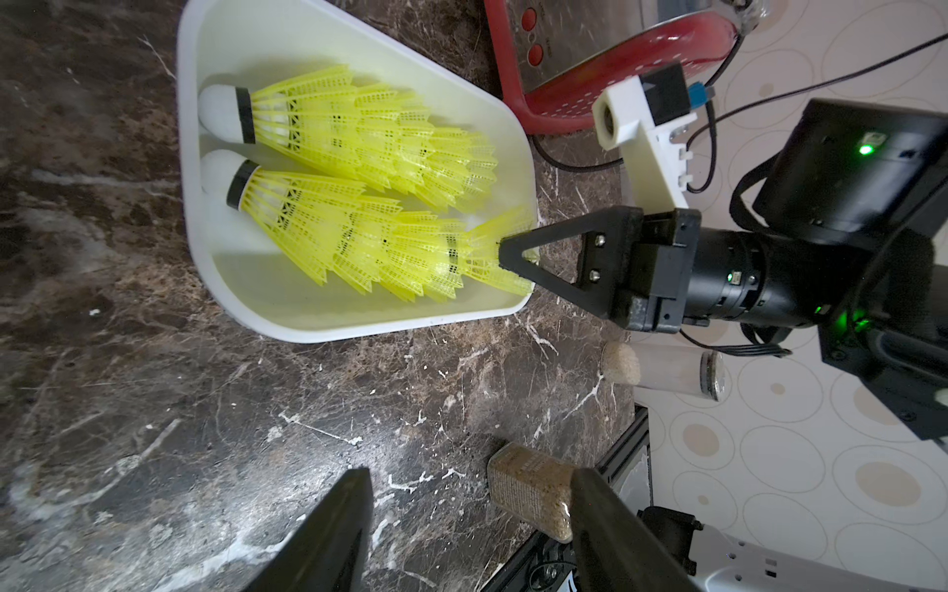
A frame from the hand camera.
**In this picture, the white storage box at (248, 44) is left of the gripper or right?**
left

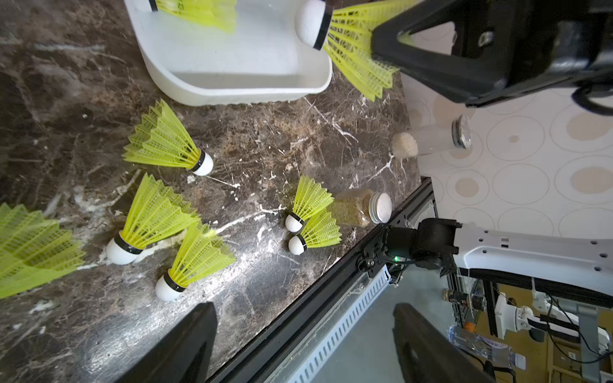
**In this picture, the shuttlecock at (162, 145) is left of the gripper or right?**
left

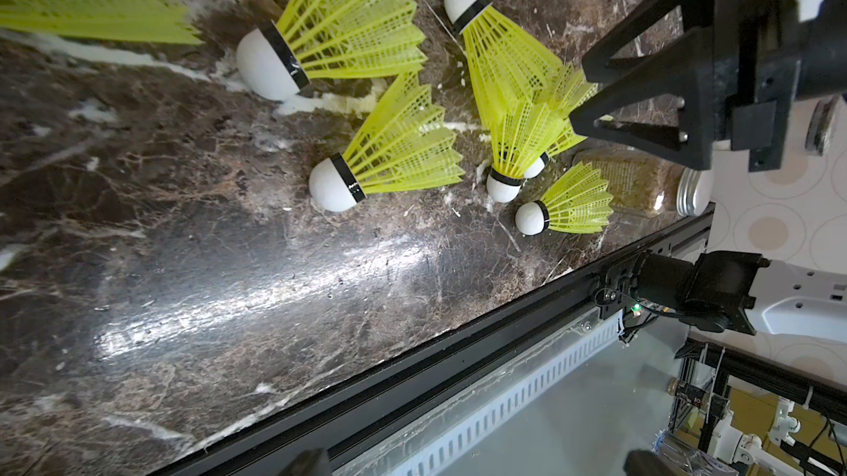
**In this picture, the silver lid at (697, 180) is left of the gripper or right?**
right

